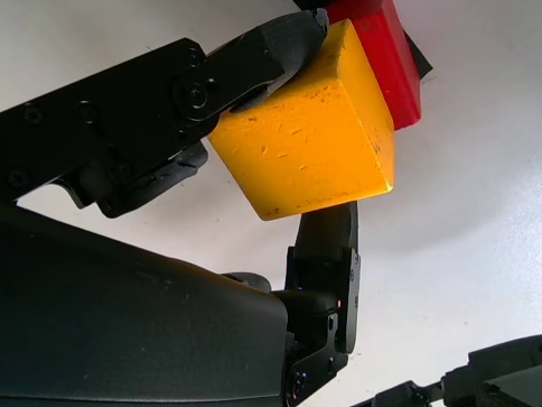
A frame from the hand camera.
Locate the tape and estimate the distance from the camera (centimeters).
I can't find the tape in this picture.
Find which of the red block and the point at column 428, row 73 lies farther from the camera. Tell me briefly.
The point at column 428, row 73 is further away.
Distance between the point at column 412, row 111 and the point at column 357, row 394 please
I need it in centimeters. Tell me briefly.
Roughly 31.1 centimeters.
